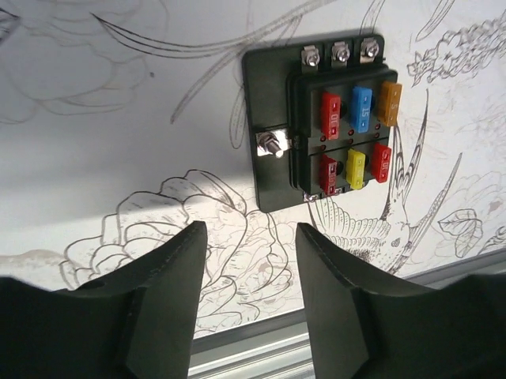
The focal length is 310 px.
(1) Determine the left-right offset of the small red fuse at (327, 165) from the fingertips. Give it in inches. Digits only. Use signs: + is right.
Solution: 1.6
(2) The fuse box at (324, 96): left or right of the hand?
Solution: right
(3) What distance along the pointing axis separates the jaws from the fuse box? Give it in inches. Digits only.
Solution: 1.3
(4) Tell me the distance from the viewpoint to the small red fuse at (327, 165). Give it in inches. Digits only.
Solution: 5.7
